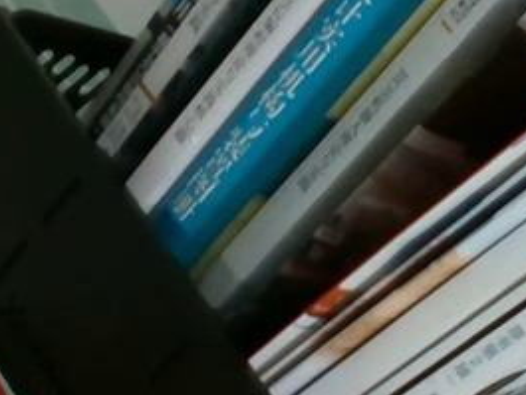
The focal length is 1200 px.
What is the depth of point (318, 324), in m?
0.433
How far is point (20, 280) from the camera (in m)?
0.500
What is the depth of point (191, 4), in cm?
48.5
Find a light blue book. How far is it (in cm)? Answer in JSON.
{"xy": [280, 124], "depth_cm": 45.9}
